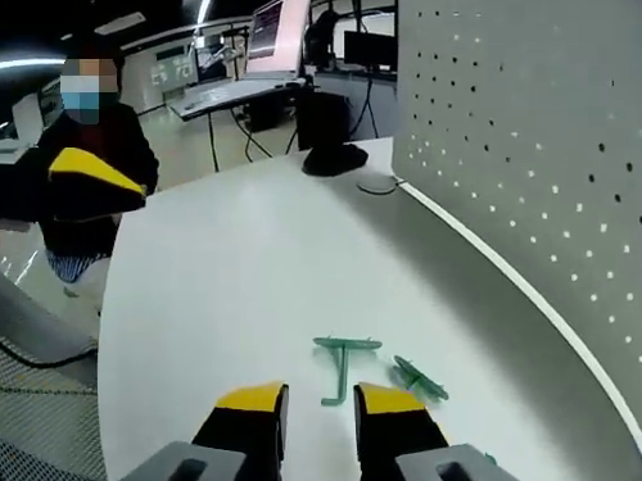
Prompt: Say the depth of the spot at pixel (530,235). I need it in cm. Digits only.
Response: 18.7

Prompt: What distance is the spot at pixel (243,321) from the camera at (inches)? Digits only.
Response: 7.7

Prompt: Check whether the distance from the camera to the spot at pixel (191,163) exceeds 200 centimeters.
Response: Yes.

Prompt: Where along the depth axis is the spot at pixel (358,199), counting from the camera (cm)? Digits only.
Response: 32.8

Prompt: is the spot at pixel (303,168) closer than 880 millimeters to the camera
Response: Yes.

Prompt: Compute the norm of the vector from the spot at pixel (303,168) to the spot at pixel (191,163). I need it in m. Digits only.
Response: 2.562

